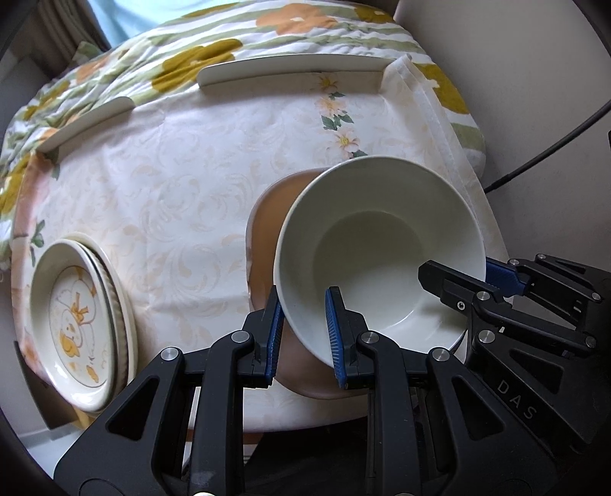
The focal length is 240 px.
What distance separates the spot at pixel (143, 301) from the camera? Maybe 177 millimetres.
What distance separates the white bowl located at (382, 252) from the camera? Maybe 149 millimetres.
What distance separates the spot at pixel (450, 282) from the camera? Maybe 102 millimetres.
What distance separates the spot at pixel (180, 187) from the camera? Maybe 212 millimetres.
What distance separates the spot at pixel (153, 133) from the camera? Maybe 230 millimetres.
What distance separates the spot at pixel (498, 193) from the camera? Maybe 565 millimetres.
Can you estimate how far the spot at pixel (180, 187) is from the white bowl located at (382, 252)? Approximately 198 millimetres.
